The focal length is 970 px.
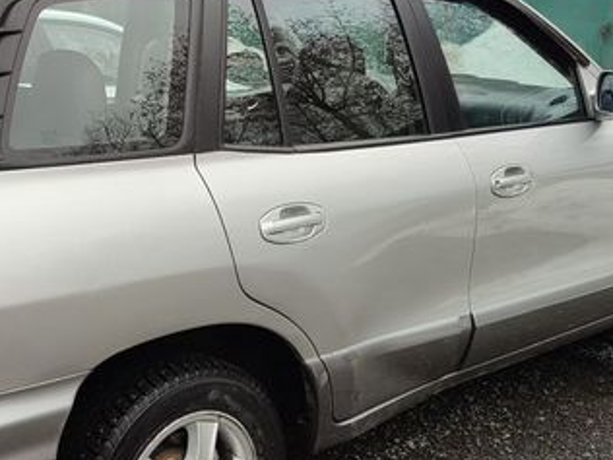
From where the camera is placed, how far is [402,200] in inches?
113

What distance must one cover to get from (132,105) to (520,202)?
145cm

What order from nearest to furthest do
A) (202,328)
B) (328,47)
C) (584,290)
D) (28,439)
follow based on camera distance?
(28,439) < (202,328) < (328,47) < (584,290)

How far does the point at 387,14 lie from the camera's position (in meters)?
3.11

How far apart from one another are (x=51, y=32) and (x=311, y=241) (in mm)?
859

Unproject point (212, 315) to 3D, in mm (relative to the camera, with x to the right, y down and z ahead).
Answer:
(-233, 211, 2378)

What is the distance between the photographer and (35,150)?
217 centimetres

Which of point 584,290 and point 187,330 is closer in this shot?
point 187,330

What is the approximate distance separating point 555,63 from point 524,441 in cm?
140

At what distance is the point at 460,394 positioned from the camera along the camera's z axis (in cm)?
411

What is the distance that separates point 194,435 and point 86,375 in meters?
0.43

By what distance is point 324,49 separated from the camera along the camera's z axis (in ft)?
9.55

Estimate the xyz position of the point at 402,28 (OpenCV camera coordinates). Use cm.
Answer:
(29, -63, 311)

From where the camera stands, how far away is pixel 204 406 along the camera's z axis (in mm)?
2428

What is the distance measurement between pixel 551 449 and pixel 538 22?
1.56m

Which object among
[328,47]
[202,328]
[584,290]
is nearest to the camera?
[202,328]

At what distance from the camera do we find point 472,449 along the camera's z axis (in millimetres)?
3637

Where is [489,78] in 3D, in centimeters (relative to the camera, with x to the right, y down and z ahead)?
(67, -56, 374)

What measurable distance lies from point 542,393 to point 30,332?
2719 millimetres

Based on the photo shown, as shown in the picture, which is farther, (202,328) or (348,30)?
(348,30)

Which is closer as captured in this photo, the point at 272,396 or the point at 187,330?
the point at 187,330

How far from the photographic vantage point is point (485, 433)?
377cm

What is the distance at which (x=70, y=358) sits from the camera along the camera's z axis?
2.11 m
